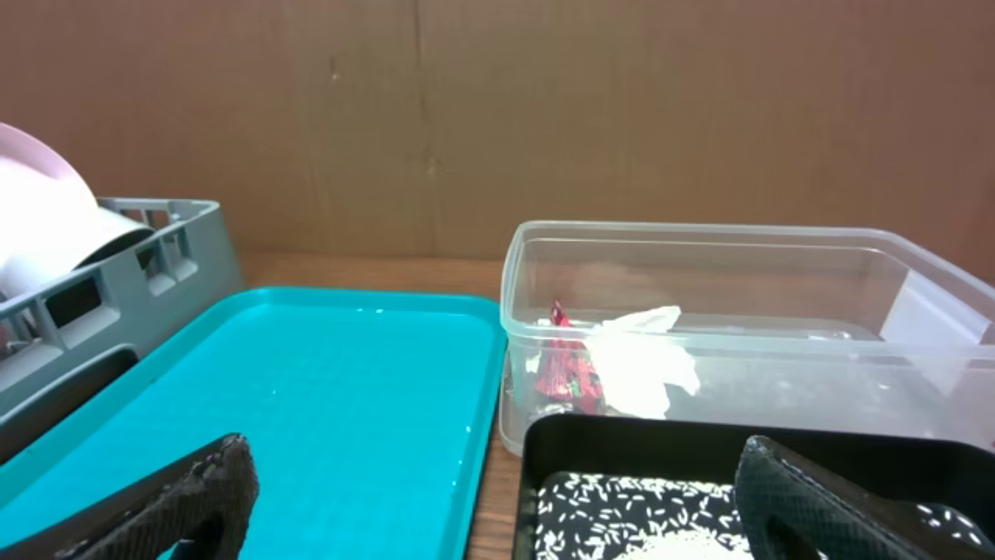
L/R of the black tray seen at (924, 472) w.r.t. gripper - Right.
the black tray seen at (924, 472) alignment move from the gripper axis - 24.9 centimetres right and 15.1 centimetres down.
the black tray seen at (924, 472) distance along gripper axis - 14.7 centimetres.
